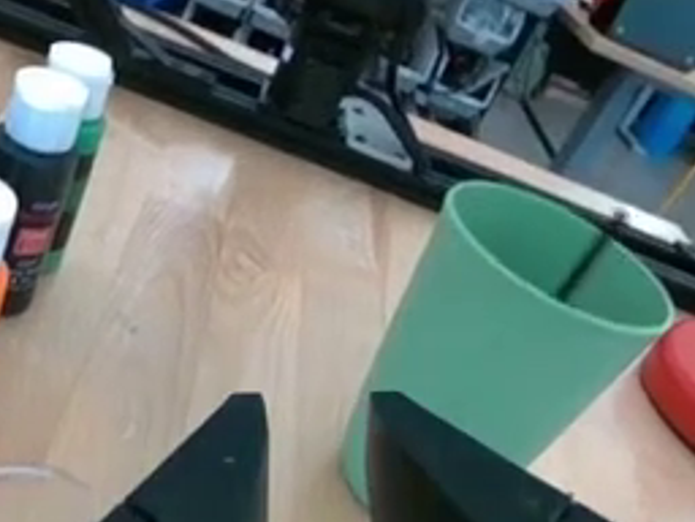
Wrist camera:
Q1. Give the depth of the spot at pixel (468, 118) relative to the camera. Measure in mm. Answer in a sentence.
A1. The distance from the camera to the spot at pixel (468, 118) is 2208 mm.

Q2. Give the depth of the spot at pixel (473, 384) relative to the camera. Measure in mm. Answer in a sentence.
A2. The distance from the camera to the spot at pixel (473, 384) is 305 mm.

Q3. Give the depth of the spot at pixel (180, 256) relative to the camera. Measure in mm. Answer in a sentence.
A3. The distance from the camera to the spot at pixel (180, 256) is 438 mm.

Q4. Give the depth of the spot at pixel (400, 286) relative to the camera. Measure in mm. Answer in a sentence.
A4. The distance from the camera to the spot at pixel (400, 286) is 516 mm.

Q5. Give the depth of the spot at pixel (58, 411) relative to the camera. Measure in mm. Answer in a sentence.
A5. The distance from the camera to the spot at pixel (58, 411) is 316 mm.

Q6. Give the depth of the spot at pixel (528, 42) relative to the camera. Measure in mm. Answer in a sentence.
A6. The distance from the camera to the spot at pixel (528, 42) is 2134 mm.

